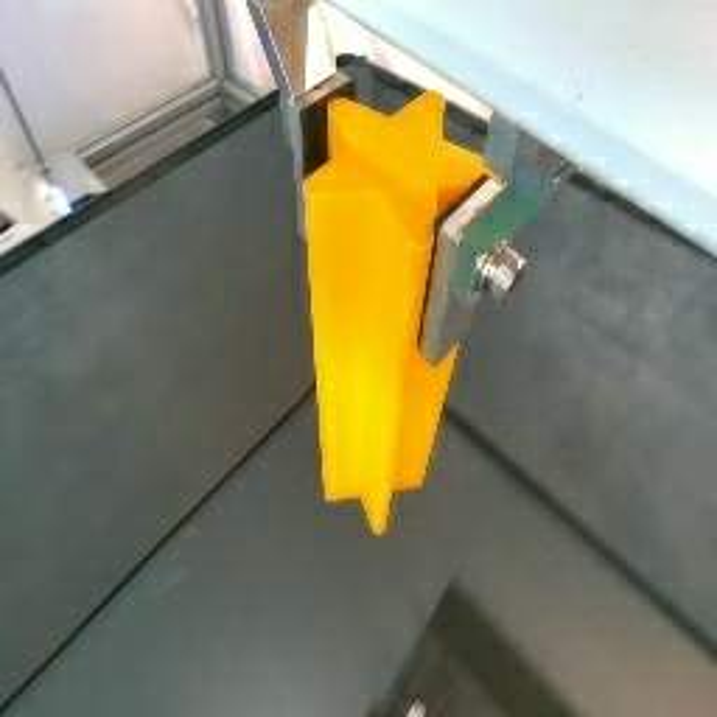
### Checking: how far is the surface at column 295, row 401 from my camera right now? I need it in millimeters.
467 mm

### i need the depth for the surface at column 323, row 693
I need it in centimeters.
34.1 cm

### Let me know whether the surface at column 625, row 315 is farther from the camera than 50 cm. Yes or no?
no

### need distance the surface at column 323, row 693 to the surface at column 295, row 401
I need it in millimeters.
209 mm

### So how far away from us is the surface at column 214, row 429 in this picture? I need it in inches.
16.5 in

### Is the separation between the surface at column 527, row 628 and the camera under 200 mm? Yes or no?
no

